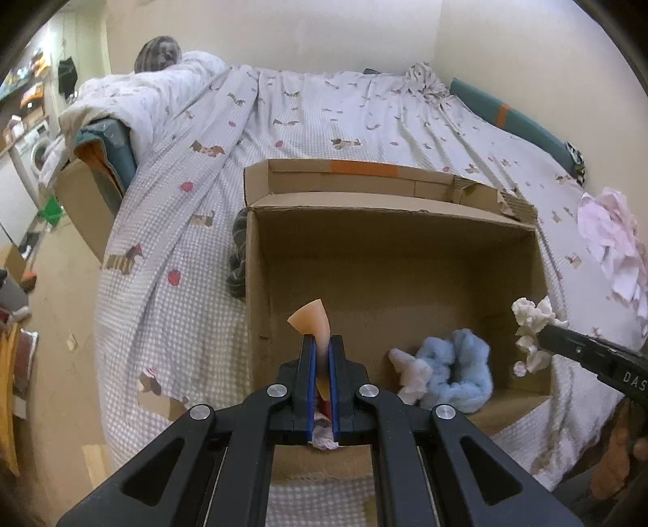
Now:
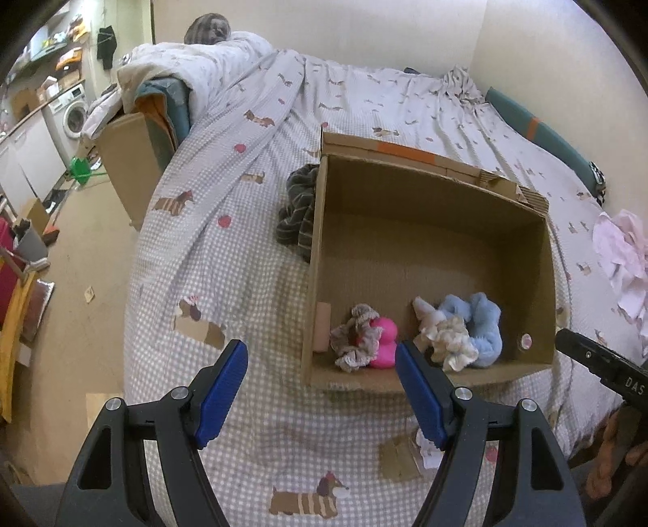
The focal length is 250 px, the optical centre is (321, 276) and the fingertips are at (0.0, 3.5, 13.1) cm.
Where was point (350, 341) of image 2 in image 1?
[319, 410]
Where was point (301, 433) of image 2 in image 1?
[279, 505]
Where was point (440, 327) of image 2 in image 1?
[422, 377]
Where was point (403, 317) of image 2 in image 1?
[377, 371]
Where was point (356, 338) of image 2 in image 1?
[325, 406]
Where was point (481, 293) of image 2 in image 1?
[466, 329]
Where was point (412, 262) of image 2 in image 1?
[382, 305]
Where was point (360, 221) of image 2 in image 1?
[315, 266]
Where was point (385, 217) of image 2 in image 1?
[344, 257]
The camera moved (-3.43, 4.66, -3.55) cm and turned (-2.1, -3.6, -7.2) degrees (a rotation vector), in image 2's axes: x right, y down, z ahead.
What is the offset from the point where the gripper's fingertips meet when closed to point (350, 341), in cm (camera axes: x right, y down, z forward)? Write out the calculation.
Same point in image 1: (319, 410)
Lens distortion: too large to triangulate
Estimated depth ≈ 25.1 cm
Right of the camera ≈ 3.0 cm
Down from the camera ≈ 6.8 cm
From the fingertips = (right, down, depth) - fingertips = (3.0, 6.8, 25.1) - (0.0, 3.5, 13.1) = (3.0, 3.3, 12.0) cm
Between the fingers? no
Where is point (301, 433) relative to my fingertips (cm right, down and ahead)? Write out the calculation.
Same point in image 1: (279, 505)
Lens distortion: too large to triangulate
Estimated depth ≈ 19.9 cm
Right of the camera ≈ -1.8 cm
Down from the camera ≈ 14.6 cm
From the fingertips = (right, down, depth) - fingertips = (-1.8, 14.6, 19.9) - (0.0, 3.5, 13.1) = (-1.8, 11.1, 6.8) cm
Between the fingers? no
